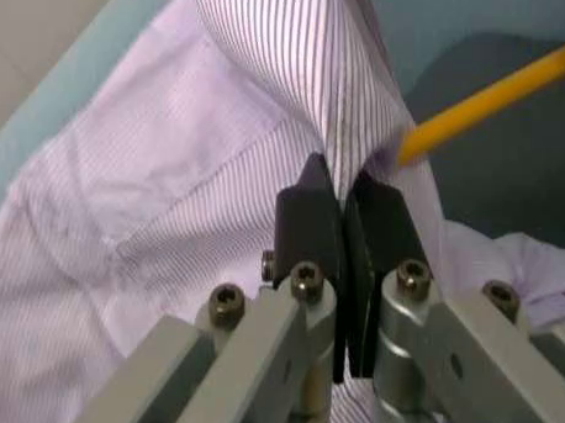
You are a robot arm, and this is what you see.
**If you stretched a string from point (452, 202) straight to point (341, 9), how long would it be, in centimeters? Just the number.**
45.4

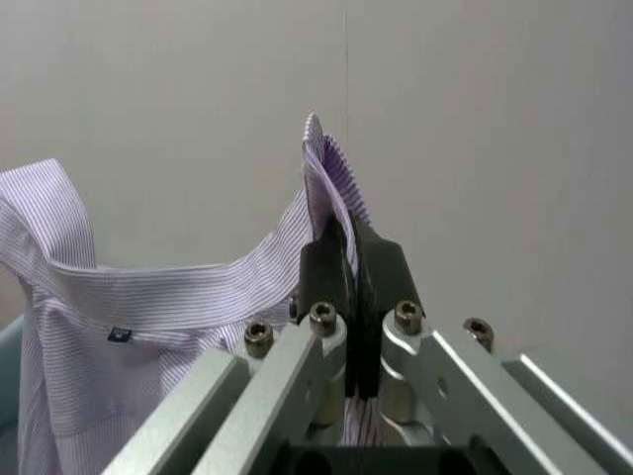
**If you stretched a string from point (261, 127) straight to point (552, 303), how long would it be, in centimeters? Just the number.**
69.8

